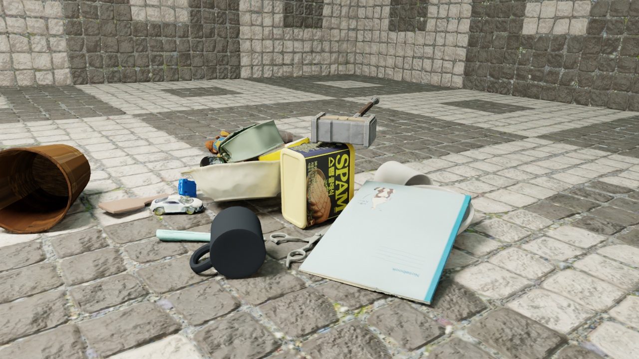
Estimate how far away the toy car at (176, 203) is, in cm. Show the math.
Opposite edges: (149, 206), (203, 205)
Physical size ≈ 9.3 cm
Size in the image = √((203 - 149)² + (206 - 205)²) = 54 px
Focal length ≈ 460 px
Distance from the camera = focal length · physical size / size in the image = 460 · 9.3 / 54 = 79.2 cm
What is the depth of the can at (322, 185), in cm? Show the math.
Opposite edges: (308, 143), (308, 227)
Physical size ≈ 14.3 cm
Size in the image = 227 - 143 = 84 px
Distance from the camera = focal length · physical size / size in the image = 460 · 14.3 / 84 = 78.3 cm
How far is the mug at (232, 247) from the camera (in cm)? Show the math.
Opposite edges: (190, 257), (265, 257)
Physical size ≈ 10.1 cm
Size in the image = 265 - 190 = 75 px
Distance from the camera = focal length · physical size / size in the image = 460 · 10.1 / 75 = 61.9 cm
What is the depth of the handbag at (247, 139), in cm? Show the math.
Opposite edges: (218, 155), (278, 129)
Physical size ≈ 14.4 cm
Size in the image = √((278 - 218)² + (155 - 129)²) = 65 px
Distance from the camera = focal length · physical size / size in the image = 460 · 14.4 / 65 = 101.9 cm
